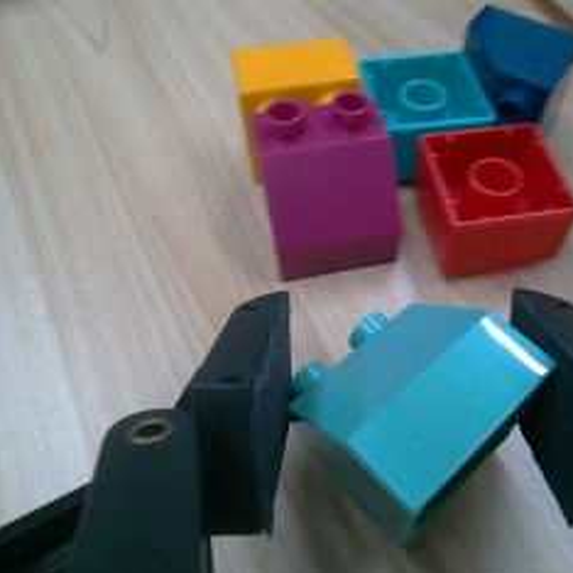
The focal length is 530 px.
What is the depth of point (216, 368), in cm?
7.2
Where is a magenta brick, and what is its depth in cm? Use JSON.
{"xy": [324, 143], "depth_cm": 12.5}
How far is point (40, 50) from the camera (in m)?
0.192
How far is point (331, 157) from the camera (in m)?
0.125
